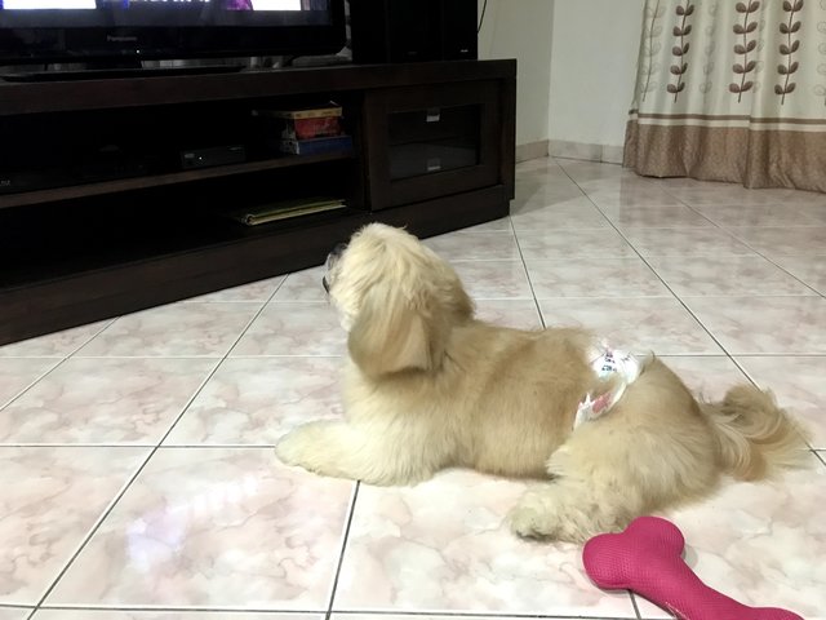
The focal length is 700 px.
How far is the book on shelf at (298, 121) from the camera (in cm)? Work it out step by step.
Opposite edges: (255, 118), (343, 111)
True size ≈ 29.1 cm
Size in pixels = sqrt((343 - 255)^2 + (118 - 111)^2) = 88 px
Depth = focal length * true size / size in pixels = 700 * 29.1 / 88 = 231.5 cm
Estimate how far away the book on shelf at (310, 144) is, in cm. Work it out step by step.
Opposite edges: (278, 148), (351, 142)
True size ≈ 24.1 cm
Size in pixels = sqrt((351 - 278)^2 + (148 - 142)^2) = 73 px
Depth = focal length * true size / size in pixels = 700 * 24.1 / 73 = 231.1 cm
